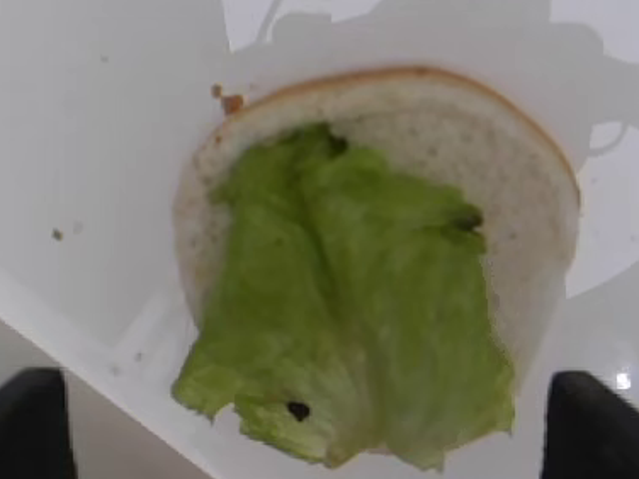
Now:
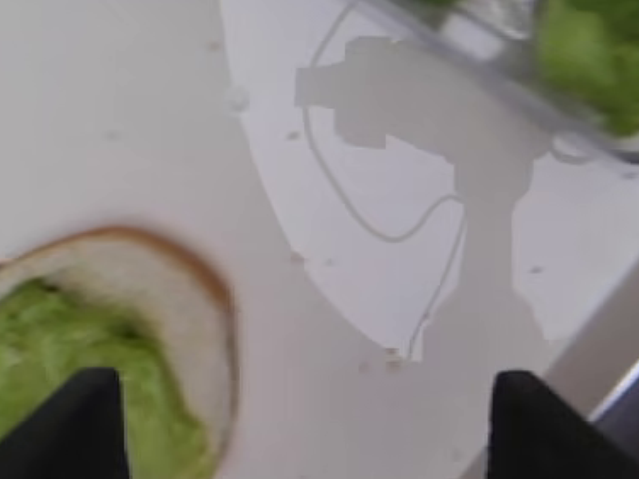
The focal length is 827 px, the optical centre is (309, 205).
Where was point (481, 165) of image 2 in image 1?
out of view
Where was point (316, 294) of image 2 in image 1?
out of view
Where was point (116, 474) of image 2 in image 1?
on the gripper
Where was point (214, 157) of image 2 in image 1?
out of view
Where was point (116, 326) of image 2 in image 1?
[454, 211]
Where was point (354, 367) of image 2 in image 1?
out of view
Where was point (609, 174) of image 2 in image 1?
out of view
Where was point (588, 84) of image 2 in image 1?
out of view
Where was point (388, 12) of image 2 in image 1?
out of view
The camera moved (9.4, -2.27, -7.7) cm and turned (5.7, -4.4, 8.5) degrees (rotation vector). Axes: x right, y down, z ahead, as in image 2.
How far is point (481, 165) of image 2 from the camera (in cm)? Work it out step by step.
Same point in image 1: out of view, so can't triangulate
Depth by eye ≈ 22.4 cm
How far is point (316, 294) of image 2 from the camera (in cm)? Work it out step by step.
Same point in image 1: out of view, so can't triangulate
Depth by eye ≈ 24.4 cm
